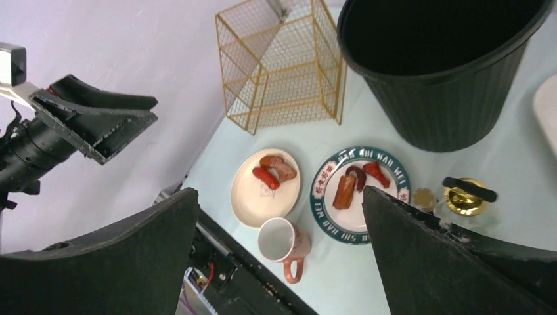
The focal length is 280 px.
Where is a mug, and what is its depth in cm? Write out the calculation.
Pixel: (283, 242)
Endpoints: (263, 223), (303, 264)
Size in the image = sqrt((303 - 263)^2 + (264 - 223)^2) = 57 px
Real size: about 11.7 cm
Depth = focal length * real size / size in the image = 280 * 11.7 / 57 = 57.5 cm
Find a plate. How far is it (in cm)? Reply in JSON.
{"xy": [341, 223], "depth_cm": 56.5}
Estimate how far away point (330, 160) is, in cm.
61.7
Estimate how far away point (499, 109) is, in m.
0.438
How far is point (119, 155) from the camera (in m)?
0.781
